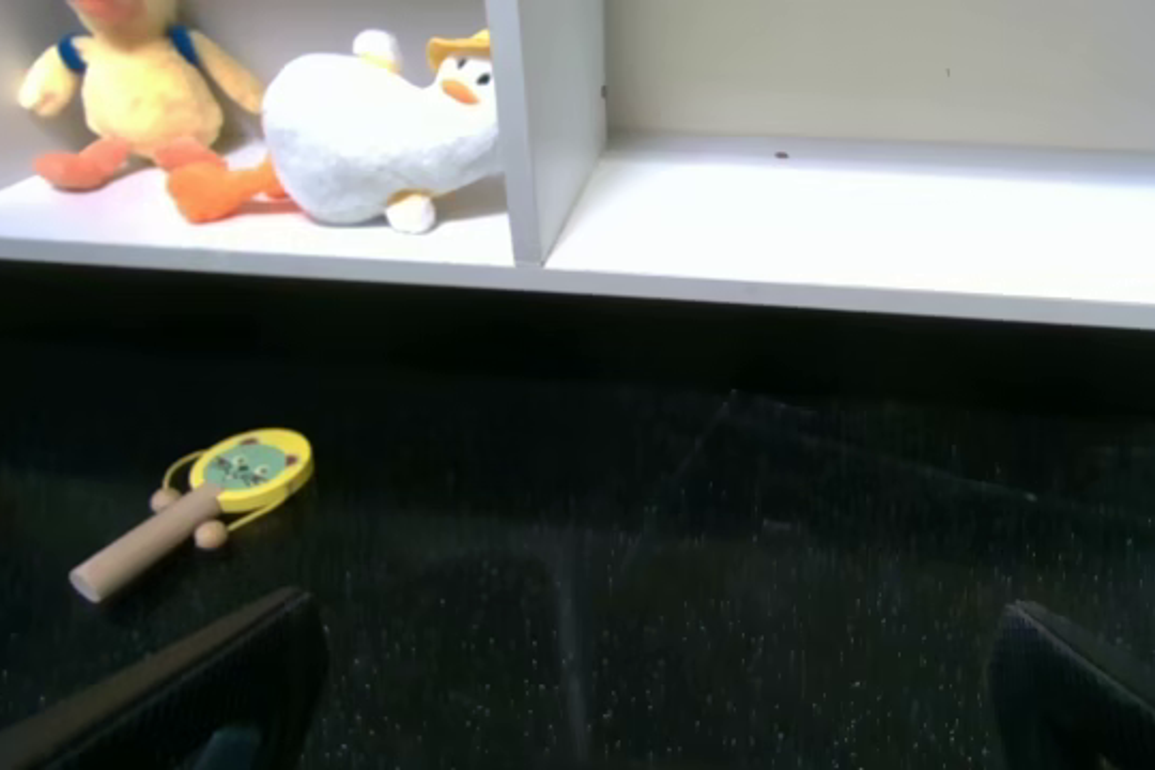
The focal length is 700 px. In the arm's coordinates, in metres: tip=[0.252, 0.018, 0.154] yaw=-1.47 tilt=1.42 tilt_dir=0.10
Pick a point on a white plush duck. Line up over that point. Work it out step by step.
White plush duck: at (383, 142)
Going straight down, the gripper lands: below the picture
Error right in the picture ≈ -0.126 m
Error up in the picture ≈ 0.247 m
Picture right, in the arm's axes = (cos(yaw), sin(yaw)) = (cos(-1.47), sin(-1.47)) = (0.101, -0.995)
Picture up, in the arm's axes = (-sin(yaw), cos(yaw)) = (0.995, 0.101)
Move = error right · picture right + error up · picture up = -0.126 · (0.101, -0.995) + 0.247 · (0.995, 0.101) = (0.233, 0.150) m
Goal = tip + move = (0.252, 0.018) + (0.233, 0.150) = (0.485, 0.168) m
Distance to move = √(0.233² + 0.150²) = 0.277 m
Lined up before the move (within 0.02 m)? 0.277 ≥ 0.02, so no
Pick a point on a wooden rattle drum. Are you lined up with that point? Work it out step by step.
Wooden rattle drum: at (255, 469)
Going straight down, the gripper lands: below the picture
Error right in the picture ≈ -0.188 m
Error up in the picture ≈ 0.168 m
Picture right, in the arm's axes = (cos(yaw), sin(yaw)) = (cos(-1.47), sin(-1.47)) = (0.101, -0.995)
Picture up, in the arm's axes = (-sin(yaw), cos(yaw)) = (0.995, 0.101)
Move = error right · picture right + error up · picture up = -0.188 · (0.101, -0.995) + 0.168 · (0.995, 0.101) = (0.148, 0.204) m
Goal = tip + move = (0.252, 0.018) + (0.148, 0.204) = (0.400, 0.222) m
Distance to move = √(0.148² + 0.204²) = 0.252 m
Lined up (within 0.02 m)? 0.252 ≥ 0.02, so no
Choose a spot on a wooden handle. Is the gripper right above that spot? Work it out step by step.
Wooden handle: at (131, 555)
Going straight down, the gripper lands: below the picture
Error right in the picture ≈ -0.212 m
Error up in the picture ≈ 0.115 m
Picture right, in the arm's axes = (cos(yaw), sin(yaw)) = (cos(-1.47), sin(-1.47)) = (0.101, -0.995)
Picture up, in the arm's axes = (-sin(yaw), cos(yaw)) = (0.995, 0.101)
Move = error right · picture right + error up · picture up = -0.212 · (0.101, -0.995) + 0.115 · (0.995, 0.101) = (0.093, 0.223) m
Goal = tip + move = (0.252, 0.018) + (0.093, 0.223) = (0.345, 0.241) m
Distance to move = √(0.093² + 0.223²) = 0.242 m
Lined up (within 0.02 m)? 0.242 ≥ 0.02, so no
